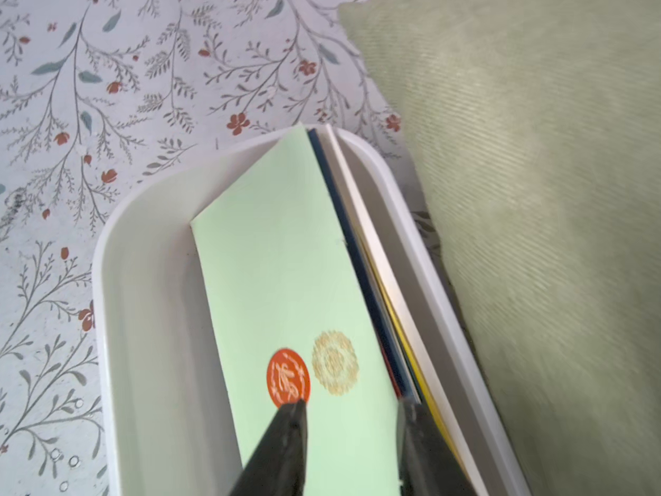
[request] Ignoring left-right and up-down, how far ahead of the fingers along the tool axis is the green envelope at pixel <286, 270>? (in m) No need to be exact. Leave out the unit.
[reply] 0.09
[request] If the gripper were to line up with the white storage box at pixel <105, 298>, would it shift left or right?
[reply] left
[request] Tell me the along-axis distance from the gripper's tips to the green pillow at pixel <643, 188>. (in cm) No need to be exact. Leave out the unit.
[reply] 6
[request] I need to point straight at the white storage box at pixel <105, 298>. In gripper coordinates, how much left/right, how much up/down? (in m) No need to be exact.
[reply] left: 0.12 / down: 0.02
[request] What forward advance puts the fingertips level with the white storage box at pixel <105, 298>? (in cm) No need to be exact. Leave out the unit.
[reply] 8
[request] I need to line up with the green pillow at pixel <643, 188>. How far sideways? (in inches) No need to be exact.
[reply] right: 4
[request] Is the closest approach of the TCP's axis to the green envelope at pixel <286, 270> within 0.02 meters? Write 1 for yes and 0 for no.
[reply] 0
